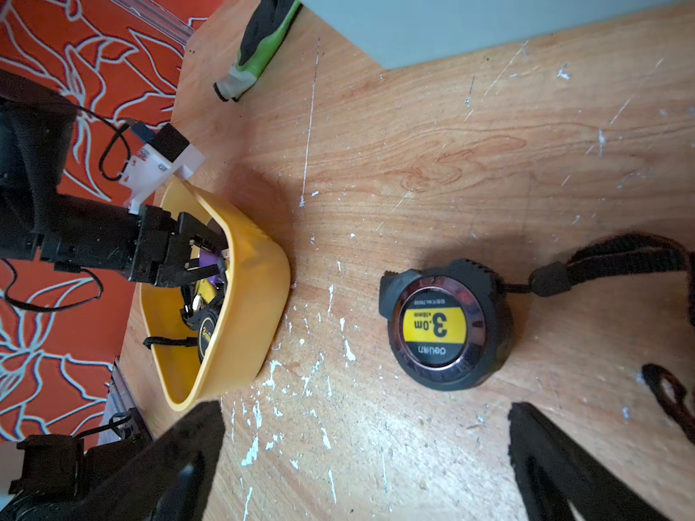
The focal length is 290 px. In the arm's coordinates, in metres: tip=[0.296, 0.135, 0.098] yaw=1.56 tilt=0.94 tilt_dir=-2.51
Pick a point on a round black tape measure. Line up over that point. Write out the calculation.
Round black tape measure: pixel (446, 324)
Going straight down, the gripper lands at: (444, 394)
Gap right in the image ~ 0.005 m
Gap up in the image ~ 0.029 m
Image right, in the arm's axes = (cos(yaw), sin(yaw)) = (cos(1.56), sin(1.56)) = (0.011, 1.000)
Image up, in the arm's axes = (-sin(yaw), cos(yaw)) = (-1.000, 0.011)
Move = gap right * image right + gap up * image up = 0.005 * (0.011, 1.000) + 0.029 * (-1.000, 0.011) = (-0.029, 0.005) m
Target = tip + move = (0.296, 0.135) + (-0.029, 0.005) = (0.267, 0.140) m
Distance to move = sqrt((-0.029)**2 + 0.005**2) = 0.029 m
Already lined up (within 0.02 m)? 0.029 >= 0.02, so no
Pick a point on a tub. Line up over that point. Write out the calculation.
Tub: pixel (255, 288)
Going straight down, the gripper lands at: (444, 394)
Gap right in the image ~ -0.161 m
Gap up in the image ~ 0.057 m
Image right, in the arm's axes = (cos(yaw), sin(yaw)) = (cos(1.56), sin(1.56)) = (0.011, 1.000)
Image up, in the arm's axes = (-sin(yaw), cos(yaw)) = (-1.000, 0.011)
Move = gap right * image right + gap up * image up = -0.161 * (0.011, 1.000) + 0.057 * (-1.000, 0.011) = (-0.059, -0.160) m
Target = tip + move = (0.296, 0.135) + (-0.059, -0.160) = (0.237, -0.025) m
Distance to move = sqrt((-0.059)**2 + (-0.160)**2) = 0.171 m
Already lined up (within 0.02 m)? 0.171 >= 0.02, so no
